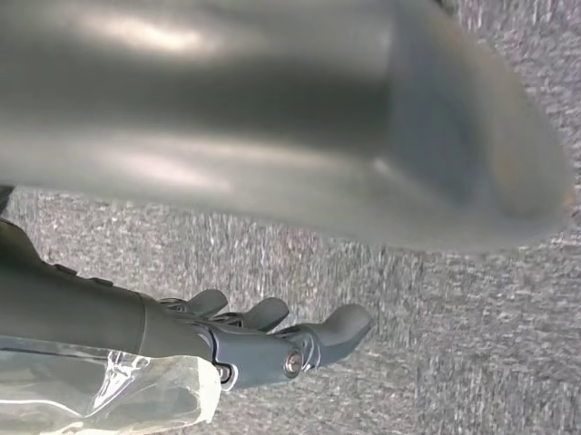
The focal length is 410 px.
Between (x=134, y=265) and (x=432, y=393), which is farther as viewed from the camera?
(x=134, y=265)

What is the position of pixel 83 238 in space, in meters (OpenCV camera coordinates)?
(-0.562, 0.058, 1.070)

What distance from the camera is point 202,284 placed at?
0.903 metres

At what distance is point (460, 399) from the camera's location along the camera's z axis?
69.3cm

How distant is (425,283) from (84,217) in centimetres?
87.1

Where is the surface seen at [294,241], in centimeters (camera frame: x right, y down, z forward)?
(0.7, 4.7, 79.6)

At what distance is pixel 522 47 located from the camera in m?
0.592

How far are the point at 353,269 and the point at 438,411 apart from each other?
28.0cm

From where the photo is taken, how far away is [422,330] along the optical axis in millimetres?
708

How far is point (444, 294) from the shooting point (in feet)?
2.252

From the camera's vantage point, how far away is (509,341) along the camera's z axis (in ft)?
2.144

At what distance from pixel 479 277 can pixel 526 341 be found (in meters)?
0.115

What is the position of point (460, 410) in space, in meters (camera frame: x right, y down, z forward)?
(0.284, 0.323, 0.695)

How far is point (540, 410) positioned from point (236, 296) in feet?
1.845

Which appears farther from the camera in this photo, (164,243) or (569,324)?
(164,243)

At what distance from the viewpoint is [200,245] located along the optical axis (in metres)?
0.897

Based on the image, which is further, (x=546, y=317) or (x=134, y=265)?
(x=134, y=265)

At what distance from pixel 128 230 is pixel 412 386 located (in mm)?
726

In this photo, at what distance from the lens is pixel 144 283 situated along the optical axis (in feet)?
3.227

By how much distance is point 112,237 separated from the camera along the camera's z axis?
102.5 cm

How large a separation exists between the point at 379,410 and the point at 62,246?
36.38 inches
